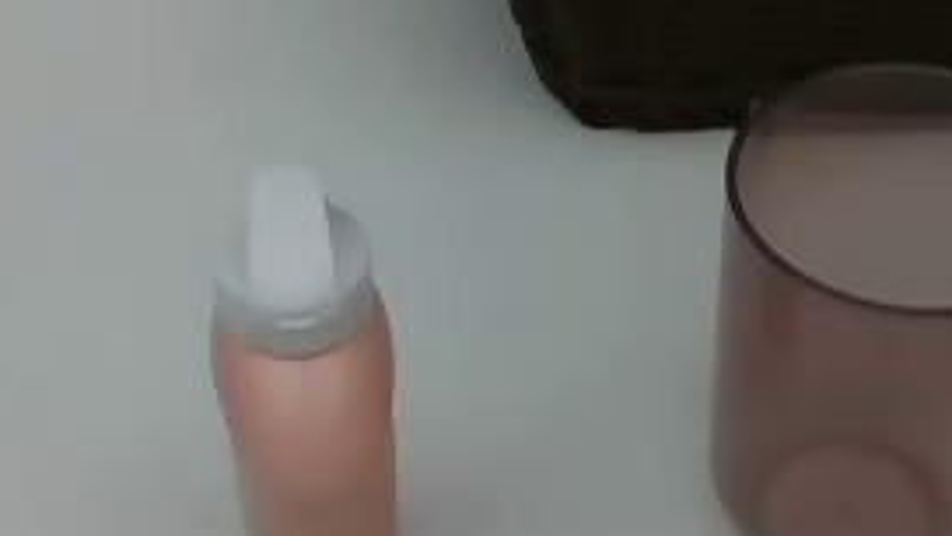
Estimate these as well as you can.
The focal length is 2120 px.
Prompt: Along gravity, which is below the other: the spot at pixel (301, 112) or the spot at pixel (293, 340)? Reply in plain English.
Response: The spot at pixel (301, 112) is lower.

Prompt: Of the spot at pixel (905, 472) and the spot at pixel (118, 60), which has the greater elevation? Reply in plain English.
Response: The spot at pixel (905, 472) is higher.

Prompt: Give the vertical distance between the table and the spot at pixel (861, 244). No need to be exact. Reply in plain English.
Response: It's 6 centimetres up.

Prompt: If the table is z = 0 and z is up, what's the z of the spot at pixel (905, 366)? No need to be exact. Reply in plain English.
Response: Its height is 8 centimetres.

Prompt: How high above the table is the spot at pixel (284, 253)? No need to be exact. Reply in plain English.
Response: Its height is 11 centimetres.

